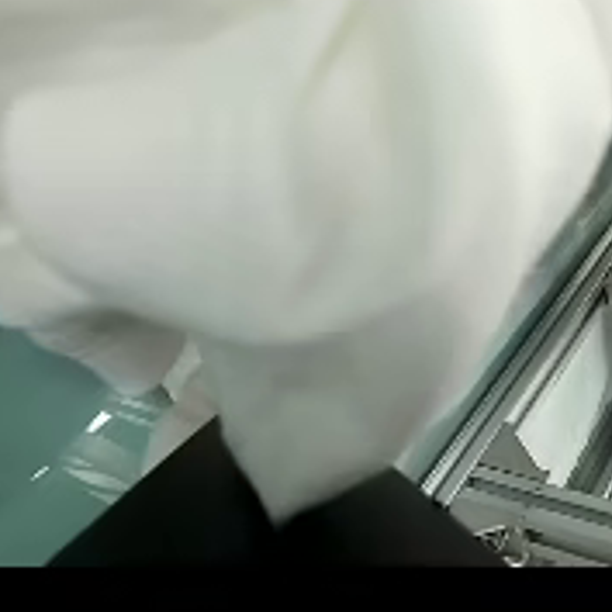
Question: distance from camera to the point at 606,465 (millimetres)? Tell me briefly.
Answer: 509mm or so.

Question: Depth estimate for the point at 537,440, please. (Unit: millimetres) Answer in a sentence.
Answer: That's 419mm.

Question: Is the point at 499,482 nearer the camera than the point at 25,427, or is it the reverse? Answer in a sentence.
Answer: The point at 25,427 is in front.

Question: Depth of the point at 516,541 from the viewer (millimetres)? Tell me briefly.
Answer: About 305mm from the camera.

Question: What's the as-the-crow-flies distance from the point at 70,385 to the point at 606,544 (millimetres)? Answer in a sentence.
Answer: That's roughly 195mm.

